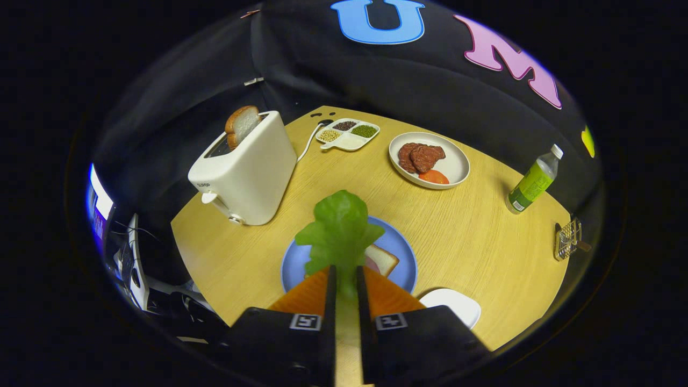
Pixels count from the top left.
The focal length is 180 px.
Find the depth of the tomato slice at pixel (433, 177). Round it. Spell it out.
Thirty-four centimetres.

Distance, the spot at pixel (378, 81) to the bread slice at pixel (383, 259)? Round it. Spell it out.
Sixty-one centimetres.

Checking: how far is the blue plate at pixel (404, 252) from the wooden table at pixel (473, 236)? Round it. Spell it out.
Fifteen centimetres.

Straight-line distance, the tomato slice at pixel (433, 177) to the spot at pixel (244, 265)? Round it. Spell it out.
Forty-three centimetres.

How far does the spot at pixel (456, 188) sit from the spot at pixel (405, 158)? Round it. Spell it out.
Fourteen centimetres.

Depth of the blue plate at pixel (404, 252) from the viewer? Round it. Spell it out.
Twenty-four centimetres.

